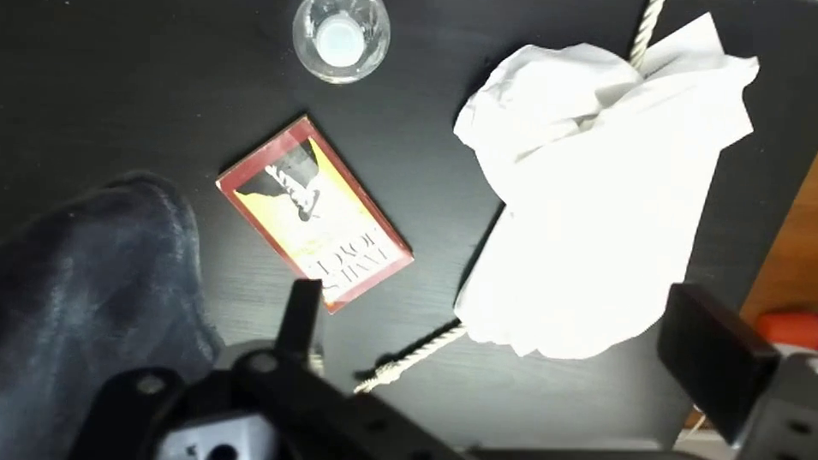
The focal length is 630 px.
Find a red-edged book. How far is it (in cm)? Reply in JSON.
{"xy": [317, 218], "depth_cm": 63.7}
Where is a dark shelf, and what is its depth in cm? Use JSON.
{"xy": [103, 80], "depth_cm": 57.6}
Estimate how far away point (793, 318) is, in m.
1.265
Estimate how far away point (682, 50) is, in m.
0.573
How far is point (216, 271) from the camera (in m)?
0.673
